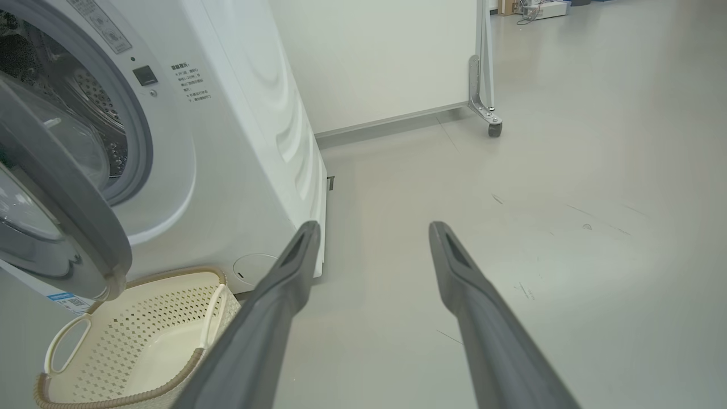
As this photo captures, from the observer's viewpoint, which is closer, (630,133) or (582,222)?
(582,222)

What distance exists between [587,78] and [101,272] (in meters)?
1.571

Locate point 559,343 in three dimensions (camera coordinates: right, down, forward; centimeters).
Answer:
(30.0, 17.9, 41.7)

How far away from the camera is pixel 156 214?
455 millimetres

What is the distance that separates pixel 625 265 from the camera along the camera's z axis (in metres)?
0.484

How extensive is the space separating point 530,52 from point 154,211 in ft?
6.219

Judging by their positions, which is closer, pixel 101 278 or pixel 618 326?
pixel 101 278

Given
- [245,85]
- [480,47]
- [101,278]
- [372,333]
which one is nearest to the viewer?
[101,278]

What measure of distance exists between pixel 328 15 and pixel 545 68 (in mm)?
1065

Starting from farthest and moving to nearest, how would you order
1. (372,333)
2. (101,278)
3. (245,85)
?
(372,333) > (245,85) > (101,278)

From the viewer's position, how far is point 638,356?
378mm

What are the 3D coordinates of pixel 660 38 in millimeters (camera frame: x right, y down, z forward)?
(1481, -935, 1280)

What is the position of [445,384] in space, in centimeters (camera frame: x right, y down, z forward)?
(12.1, 23.5, 41.0)

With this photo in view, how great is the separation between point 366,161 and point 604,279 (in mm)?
710

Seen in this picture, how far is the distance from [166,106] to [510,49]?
6.306 feet

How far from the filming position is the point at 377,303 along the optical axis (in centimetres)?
53.9

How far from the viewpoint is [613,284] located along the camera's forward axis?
46.3 cm

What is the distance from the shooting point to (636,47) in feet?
4.122

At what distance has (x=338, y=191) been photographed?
859 mm

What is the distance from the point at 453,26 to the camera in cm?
84.1

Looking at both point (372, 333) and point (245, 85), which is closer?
point (245, 85)

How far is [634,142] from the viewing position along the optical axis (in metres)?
0.725

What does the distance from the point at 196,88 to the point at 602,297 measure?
2.213ft
